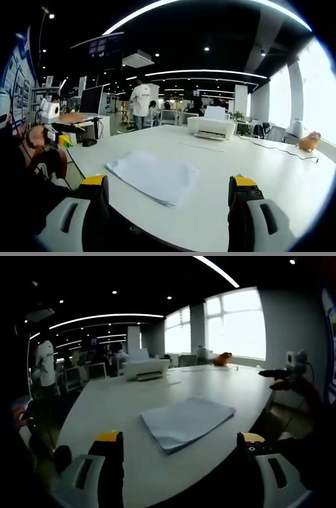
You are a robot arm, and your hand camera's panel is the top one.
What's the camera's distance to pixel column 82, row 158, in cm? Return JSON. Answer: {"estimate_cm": 36.5}
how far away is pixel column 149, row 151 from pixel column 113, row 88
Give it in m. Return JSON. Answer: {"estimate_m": 5.740}
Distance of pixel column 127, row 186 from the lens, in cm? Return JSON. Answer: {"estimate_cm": 27.2}
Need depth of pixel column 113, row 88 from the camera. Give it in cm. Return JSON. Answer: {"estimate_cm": 507.8}
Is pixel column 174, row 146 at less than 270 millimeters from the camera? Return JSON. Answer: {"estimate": false}
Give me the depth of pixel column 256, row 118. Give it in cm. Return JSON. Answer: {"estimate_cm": 425.9}
